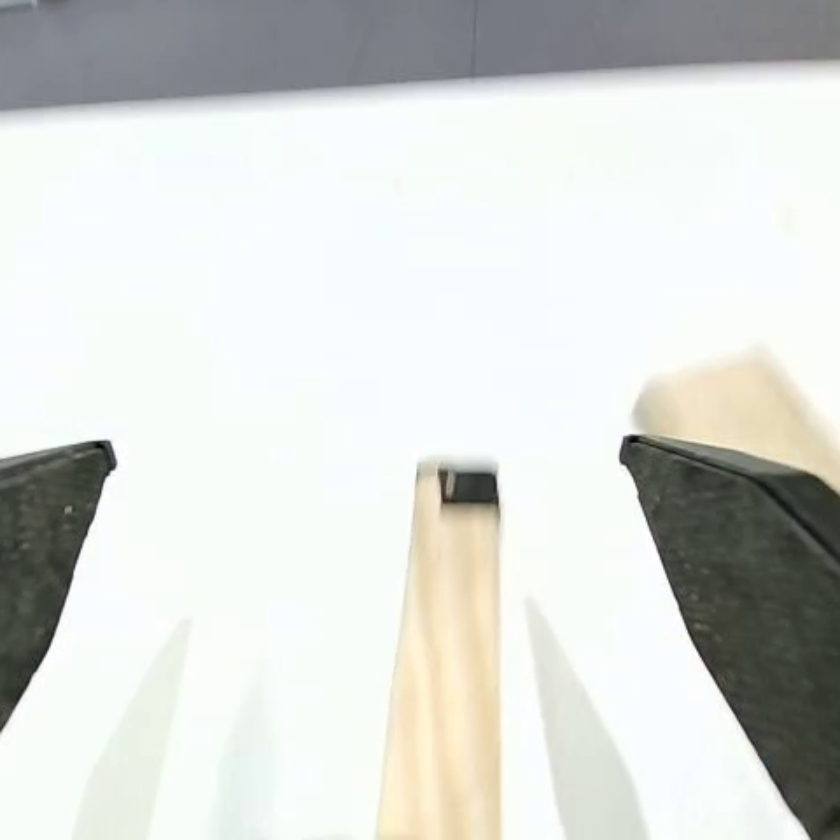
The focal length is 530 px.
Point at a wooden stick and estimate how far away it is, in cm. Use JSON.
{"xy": [440, 791], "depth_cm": 13.2}
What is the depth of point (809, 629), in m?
0.06
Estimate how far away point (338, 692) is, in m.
0.15
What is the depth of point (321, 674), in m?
0.15
